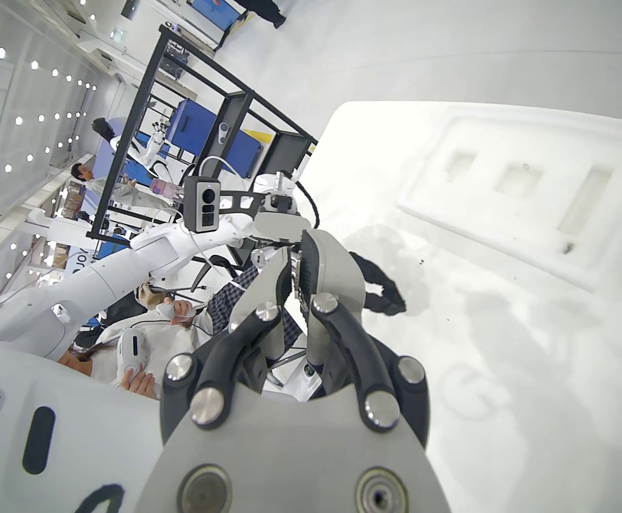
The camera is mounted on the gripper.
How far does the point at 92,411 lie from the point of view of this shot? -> The point at 92,411 sits about 25.2 centimetres away.
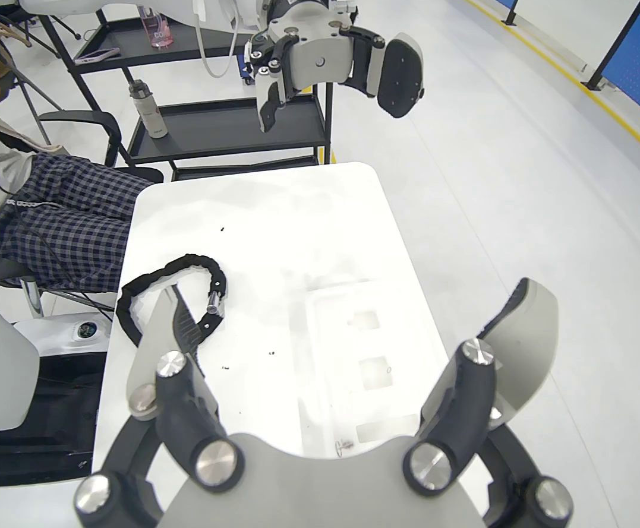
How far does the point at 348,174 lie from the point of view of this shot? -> The point at 348,174 sits about 73.1 centimetres away.
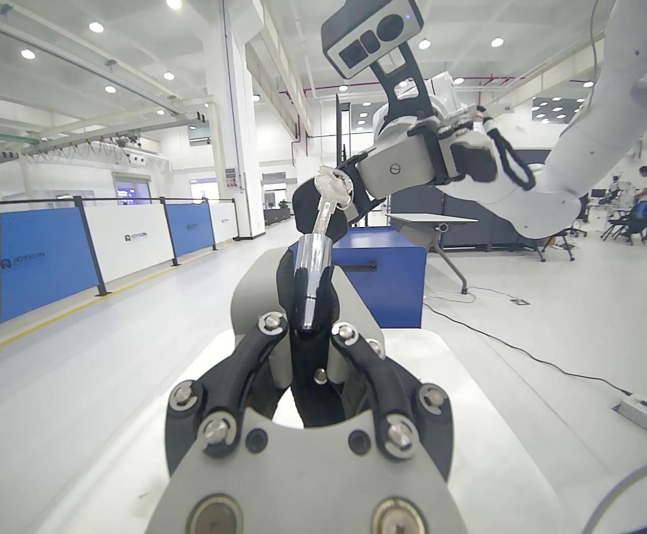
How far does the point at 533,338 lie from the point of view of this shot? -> The point at 533,338 sits about 158.3 centimetres away.
